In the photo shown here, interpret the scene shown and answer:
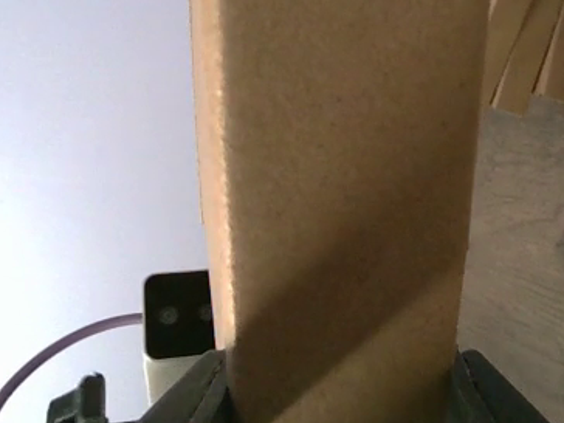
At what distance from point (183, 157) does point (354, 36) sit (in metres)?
0.683

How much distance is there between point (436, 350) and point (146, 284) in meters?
0.235

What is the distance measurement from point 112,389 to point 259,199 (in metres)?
0.734

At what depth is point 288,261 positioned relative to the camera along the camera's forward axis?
0.078 m

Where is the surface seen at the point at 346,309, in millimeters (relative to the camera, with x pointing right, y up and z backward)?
(9, -13, -81)

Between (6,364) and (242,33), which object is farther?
(6,364)

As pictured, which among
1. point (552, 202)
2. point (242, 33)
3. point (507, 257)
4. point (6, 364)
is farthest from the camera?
point (6, 364)

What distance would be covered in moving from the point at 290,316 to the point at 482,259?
0.623m

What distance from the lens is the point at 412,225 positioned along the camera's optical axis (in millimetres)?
78

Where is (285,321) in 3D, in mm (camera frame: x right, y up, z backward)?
(1, -14, -81)

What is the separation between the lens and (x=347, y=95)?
0.229 feet

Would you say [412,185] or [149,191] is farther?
[149,191]

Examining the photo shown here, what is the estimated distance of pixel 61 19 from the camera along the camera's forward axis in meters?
0.708

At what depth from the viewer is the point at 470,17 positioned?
0.068m

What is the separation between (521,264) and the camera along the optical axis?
57.5 cm

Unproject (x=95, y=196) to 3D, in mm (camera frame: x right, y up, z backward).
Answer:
(-218, 19, -729)

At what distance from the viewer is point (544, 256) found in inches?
21.05

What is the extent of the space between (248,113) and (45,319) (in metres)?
0.728

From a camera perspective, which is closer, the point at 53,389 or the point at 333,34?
the point at 333,34

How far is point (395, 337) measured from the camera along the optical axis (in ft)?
0.274

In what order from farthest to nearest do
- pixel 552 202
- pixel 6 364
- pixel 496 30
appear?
pixel 6 364, pixel 552 202, pixel 496 30

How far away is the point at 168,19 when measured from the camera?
2.370 ft
